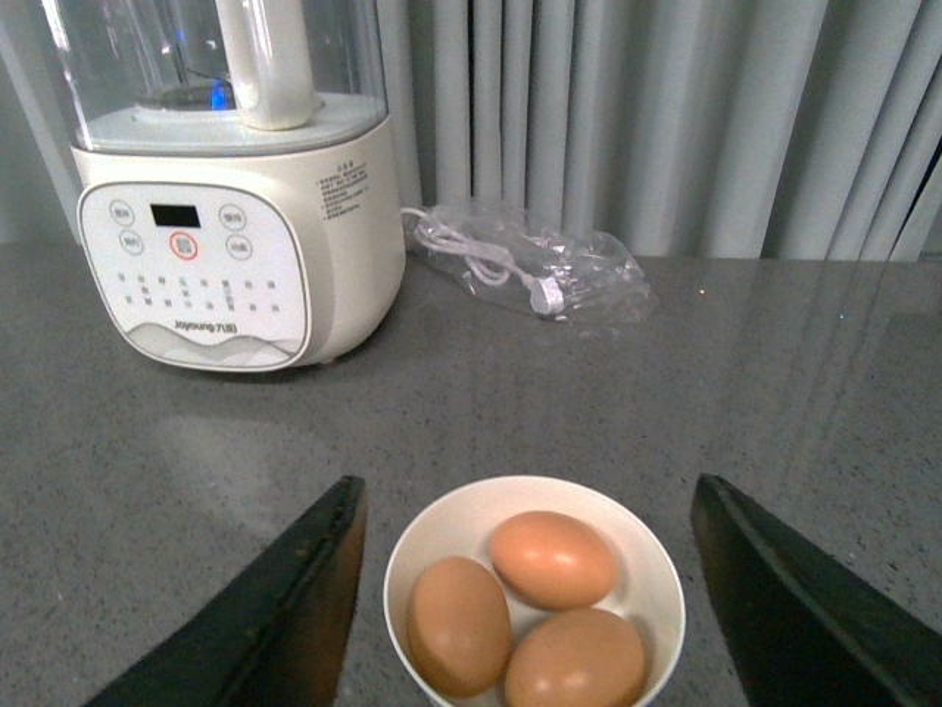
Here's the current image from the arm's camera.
### how much sideways and how much vertical for the gripper to target the egg located at x=551, y=558
26 mm right and 131 mm down

### how much sideways and how much vertical for the gripper to target the white bowl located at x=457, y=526
15 mm left and 134 mm down

### Tool tip moves 300 mm along its heading. Still short of the white bowl afterwards? (Y/N)
N

### In the approach direction, what's the distance between the fingertips and the egg located at x=551, y=558?
about 101 mm

